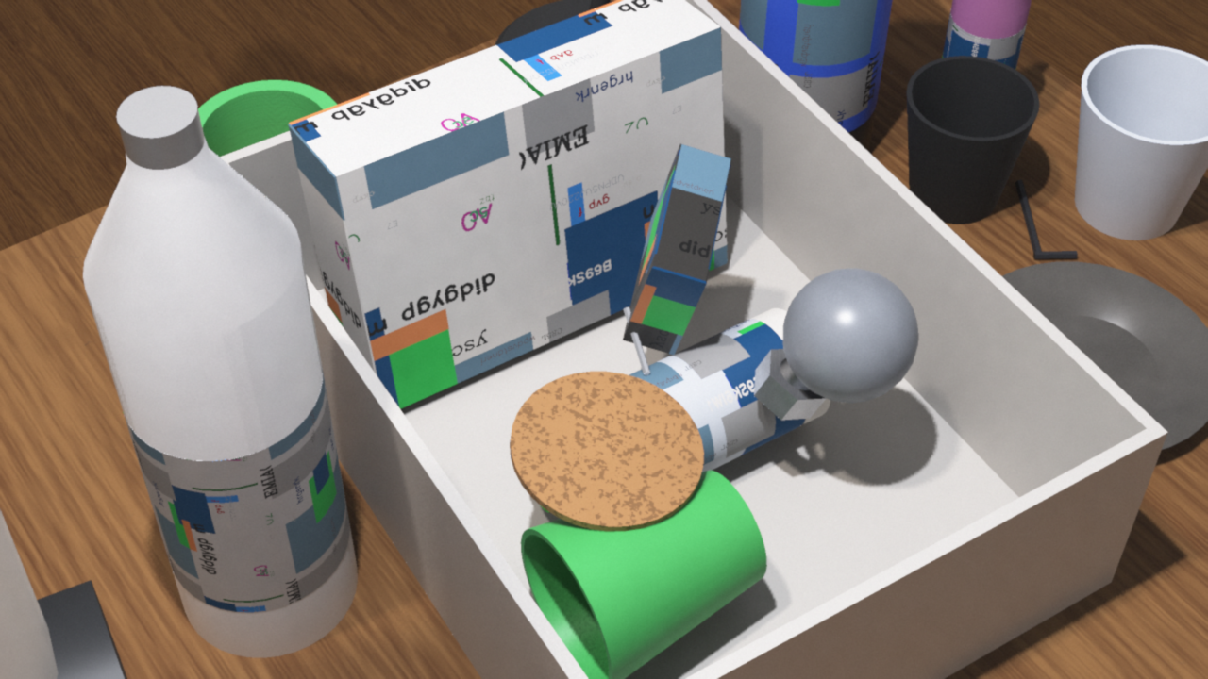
If I'm looking through this camera, how far away is the box seen at (506,189)? No need to be exact. Don't use digits.
=> ninety-one centimetres
Say the depth of the surface at (203,126). No need to be exact. Don't use digits.
=> one hundred six centimetres
Estimate the distance between the camera and the bottle seen at (222,386). No need to be exact. Don't use digits.
=> seventy-two centimetres
The surface at (287,651) and the hex key seen at (1033,233): which one is nearer to the camera?
=> the surface at (287,651)
What's the z-distance of the surface at (867,468) from the camera? No need to be exact. Don't use digits.
=> ninety-four centimetres
Estimate, in the real 3D scene, the distance from the bottle seen at (222,386) to the hex key seen at (1033,233). No need to be exact. Don't use digits.
=> fifty-four centimetres
Tell me if the surface at (662,481) is farther away than the surface at (722,238).
=> no
